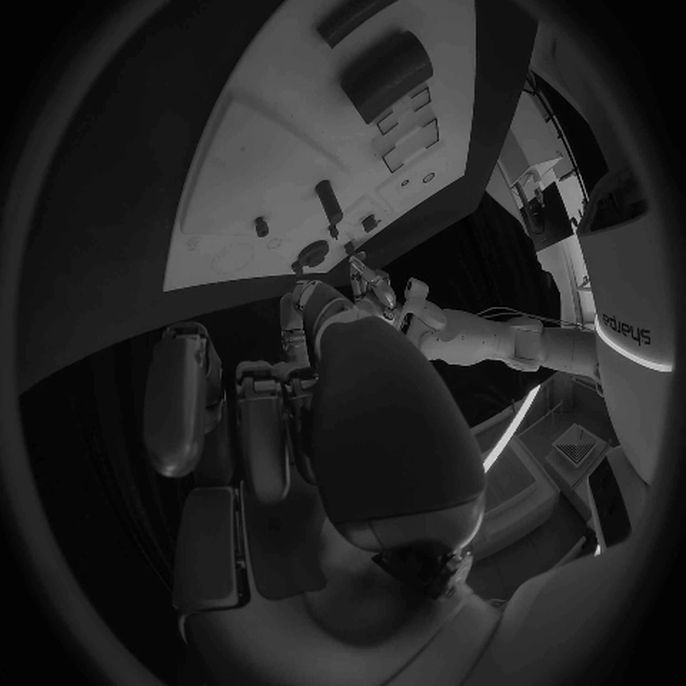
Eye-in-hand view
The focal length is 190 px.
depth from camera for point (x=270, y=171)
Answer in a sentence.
The photo places point (x=270, y=171) at a depth of 12.8 centimeters.
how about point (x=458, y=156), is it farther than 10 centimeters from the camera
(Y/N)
Y
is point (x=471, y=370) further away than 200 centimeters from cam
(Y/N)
N
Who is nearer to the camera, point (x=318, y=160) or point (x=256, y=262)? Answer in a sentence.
Of the two, point (x=318, y=160) and point (x=256, y=262), the one nearest the camera is point (x=318, y=160).
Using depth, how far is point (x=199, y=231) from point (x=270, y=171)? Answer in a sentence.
Point (x=270, y=171) lies at a distance from point (x=199, y=231) of about 8.0 centimeters.
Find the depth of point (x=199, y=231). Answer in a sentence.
Point (x=199, y=231) is at a depth of 13.9 centimeters.
